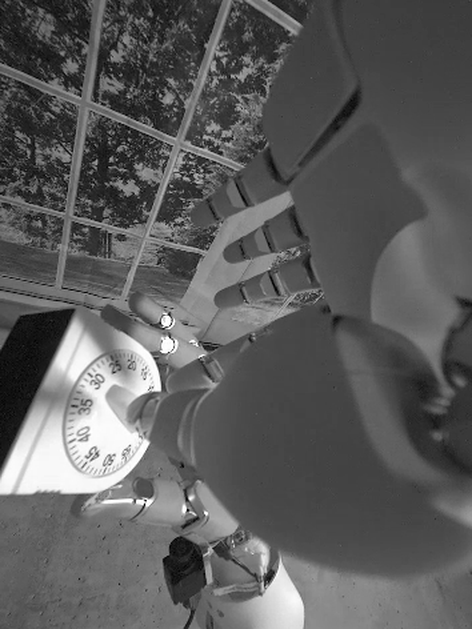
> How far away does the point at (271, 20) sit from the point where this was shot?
37.6cm.
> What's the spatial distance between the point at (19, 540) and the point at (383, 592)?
92.0cm.
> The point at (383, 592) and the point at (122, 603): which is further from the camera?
The point at (383, 592).
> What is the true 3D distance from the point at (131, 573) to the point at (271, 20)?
105.0cm.
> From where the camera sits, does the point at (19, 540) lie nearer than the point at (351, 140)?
No.
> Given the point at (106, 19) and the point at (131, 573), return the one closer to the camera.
The point at (106, 19).
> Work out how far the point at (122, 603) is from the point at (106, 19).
102.4cm.
